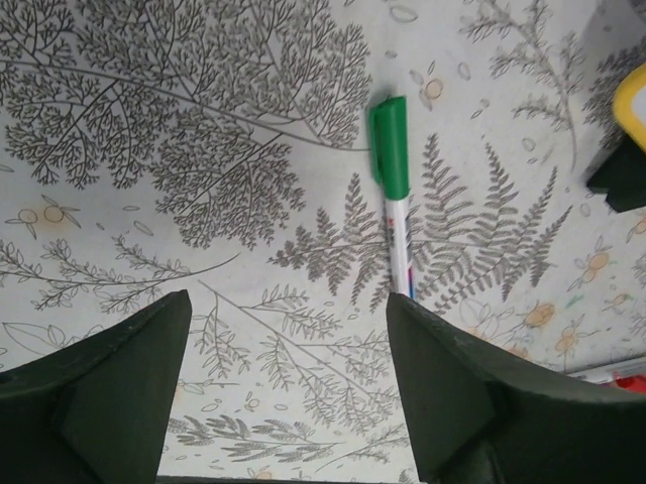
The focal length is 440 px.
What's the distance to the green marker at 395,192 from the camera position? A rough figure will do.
187 millimetres.
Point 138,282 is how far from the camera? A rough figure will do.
181 millimetres.
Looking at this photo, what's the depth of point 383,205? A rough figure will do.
199 millimetres.
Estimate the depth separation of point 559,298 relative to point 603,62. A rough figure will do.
67 millimetres.
